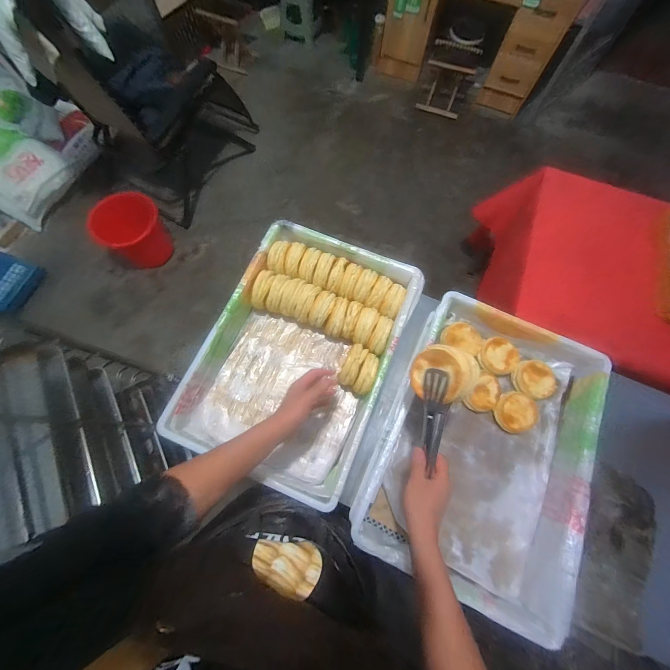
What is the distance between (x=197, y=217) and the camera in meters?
1.97

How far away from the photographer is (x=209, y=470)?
0.45m

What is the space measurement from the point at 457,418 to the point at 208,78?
196.0 cm

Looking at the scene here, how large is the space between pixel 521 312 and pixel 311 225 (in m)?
1.46

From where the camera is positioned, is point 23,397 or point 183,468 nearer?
point 183,468

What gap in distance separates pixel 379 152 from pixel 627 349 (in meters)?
1.83

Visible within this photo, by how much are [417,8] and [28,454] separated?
304.4 cm

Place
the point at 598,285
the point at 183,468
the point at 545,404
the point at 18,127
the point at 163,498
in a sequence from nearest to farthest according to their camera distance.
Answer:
the point at 163,498 → the point at 183,468 → the point at 545,404 → the point at 598,285 → the point at 18,127

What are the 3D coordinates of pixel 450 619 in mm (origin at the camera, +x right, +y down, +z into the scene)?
(155, 382, 400)

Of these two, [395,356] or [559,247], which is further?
[559,247]

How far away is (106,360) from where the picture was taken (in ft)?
3.98

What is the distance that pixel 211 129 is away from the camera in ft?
6.16

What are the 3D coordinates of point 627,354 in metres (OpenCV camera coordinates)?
(1.020, 0.067, 1.042)

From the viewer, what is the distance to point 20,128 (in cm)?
173.8

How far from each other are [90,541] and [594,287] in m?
1.41

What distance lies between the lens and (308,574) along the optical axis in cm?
34.0

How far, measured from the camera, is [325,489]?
65.3 cm

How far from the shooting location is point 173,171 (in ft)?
5.56

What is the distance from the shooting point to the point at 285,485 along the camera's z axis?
1.987 ft

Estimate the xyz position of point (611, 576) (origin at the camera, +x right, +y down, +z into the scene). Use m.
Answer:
(0.557, 0.487, 0.601)

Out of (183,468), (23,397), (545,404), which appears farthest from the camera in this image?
(23,397)

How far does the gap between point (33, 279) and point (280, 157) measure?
1713mm

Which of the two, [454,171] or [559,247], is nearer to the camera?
[559,247]
